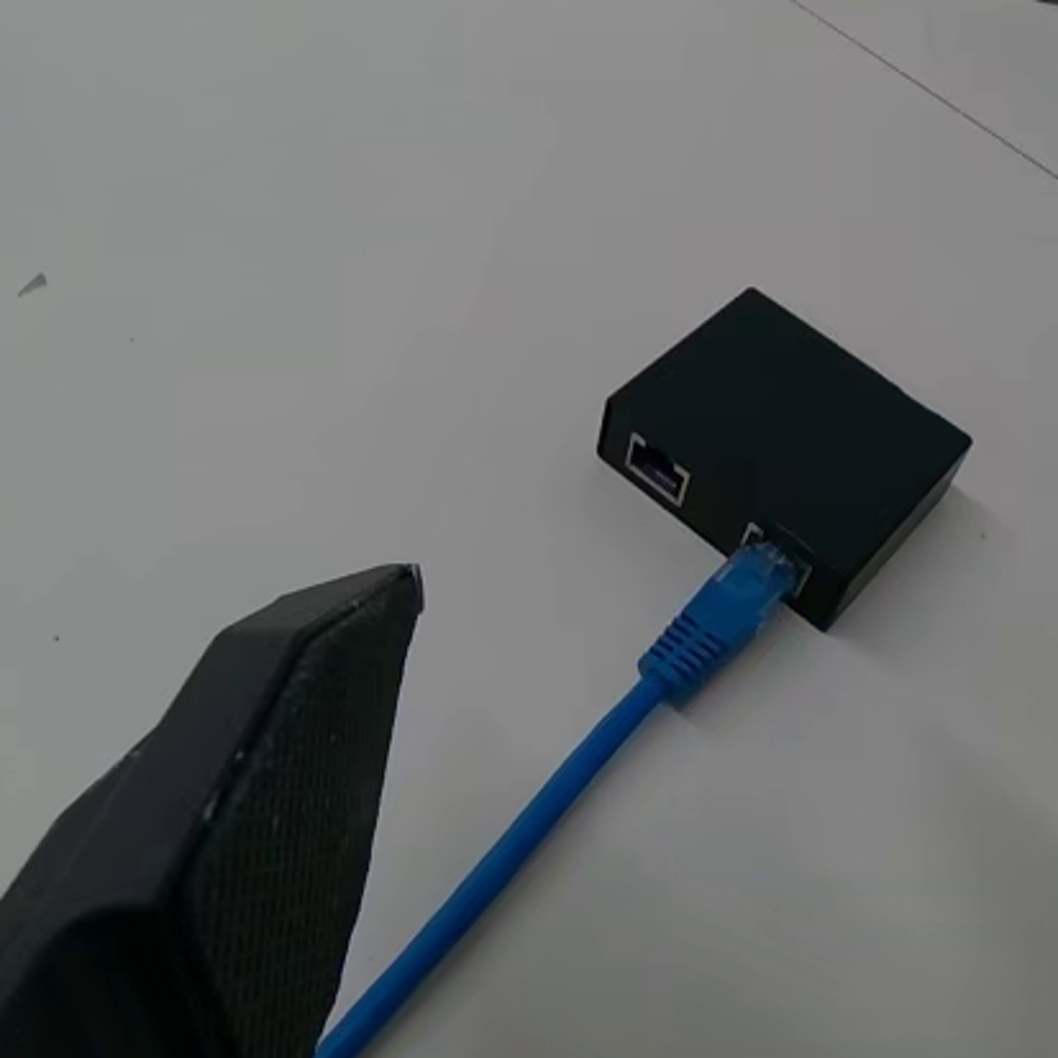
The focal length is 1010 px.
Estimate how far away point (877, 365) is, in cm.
22.3
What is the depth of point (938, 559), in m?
0.193
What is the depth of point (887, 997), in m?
0.139
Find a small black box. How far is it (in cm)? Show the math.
Pixel: (756, 426)
Opposite edges: (664, 354), (902, 539)
Span in the image = √((902 - 664)² + (539 - 354)²) = 301 px
Actual span ≈ 5.6 cm
Distance from the camera = focal length × actual span / span in the image = 1010 × 5.6 / 301 = 18.8 cm
